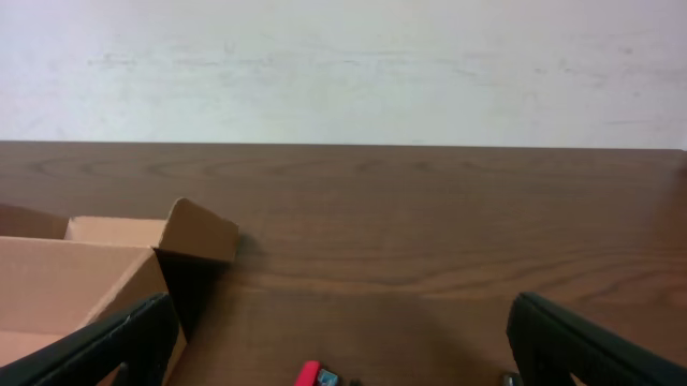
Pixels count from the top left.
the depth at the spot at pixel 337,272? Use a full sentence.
Judging by eye, the spot at pixel 337,272 is 34.8cm from the camera.
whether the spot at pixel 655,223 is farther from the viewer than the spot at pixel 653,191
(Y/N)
N
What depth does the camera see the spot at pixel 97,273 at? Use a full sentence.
The range from the camera to the spot at pixel 97,273 is 24.6cm.
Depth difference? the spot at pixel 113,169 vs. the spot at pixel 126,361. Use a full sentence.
The depth offset of the spot at pixel 113,169 relative to the spot at pixel 126,361 is 46.4cm.
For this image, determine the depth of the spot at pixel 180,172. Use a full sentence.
The spot at pixel 180,172 lies at roughly 53.3cm from the camera.
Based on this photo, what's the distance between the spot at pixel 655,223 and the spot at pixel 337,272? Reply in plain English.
Straight-line distance, the spot at pixel 655,223 to the spot at pixel 337,272: 39.1cm.
